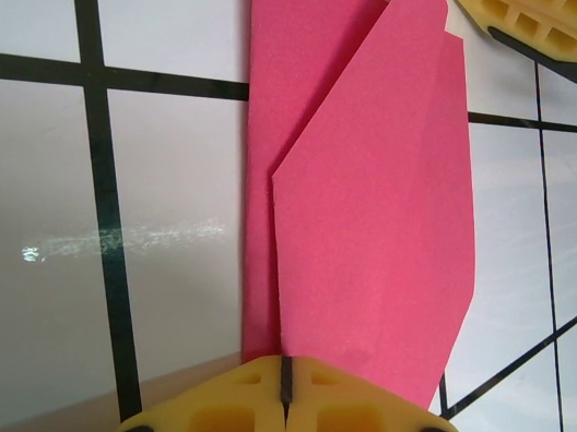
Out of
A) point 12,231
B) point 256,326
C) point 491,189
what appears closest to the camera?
point 12,231

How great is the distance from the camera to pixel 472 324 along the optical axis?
0.509 ft

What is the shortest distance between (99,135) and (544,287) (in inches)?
7.94

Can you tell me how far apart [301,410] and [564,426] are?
0.678ft

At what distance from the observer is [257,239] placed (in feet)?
0.306

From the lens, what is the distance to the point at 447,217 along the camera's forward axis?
0.473ft

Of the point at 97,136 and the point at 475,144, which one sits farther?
the point at 475,144

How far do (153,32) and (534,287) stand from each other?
187mm

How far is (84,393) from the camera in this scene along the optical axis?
0.071m

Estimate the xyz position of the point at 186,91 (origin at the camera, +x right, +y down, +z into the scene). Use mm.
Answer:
(-20, -25, 85)

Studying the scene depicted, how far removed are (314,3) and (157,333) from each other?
85mm

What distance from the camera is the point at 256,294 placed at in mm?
93

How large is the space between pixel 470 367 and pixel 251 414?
4.39 inches

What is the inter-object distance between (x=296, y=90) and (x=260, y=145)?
0.018m

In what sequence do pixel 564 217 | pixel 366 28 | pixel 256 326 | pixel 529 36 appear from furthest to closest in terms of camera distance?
pixel 564 217
pixel 529 36
pixel 366 28
pixel 256 326

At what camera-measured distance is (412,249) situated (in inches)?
5.13

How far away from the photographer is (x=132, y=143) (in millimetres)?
78

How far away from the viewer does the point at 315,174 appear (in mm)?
103

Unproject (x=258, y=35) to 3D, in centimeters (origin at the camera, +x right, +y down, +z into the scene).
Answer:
(-0.7, -4.0, 9.6)

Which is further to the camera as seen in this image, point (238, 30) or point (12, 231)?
point (238, 30)

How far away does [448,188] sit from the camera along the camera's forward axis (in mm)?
146

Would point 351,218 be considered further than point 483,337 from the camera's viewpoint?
No

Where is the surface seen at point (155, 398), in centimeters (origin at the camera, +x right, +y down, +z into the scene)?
(-2.5, 3.4, 7.9)
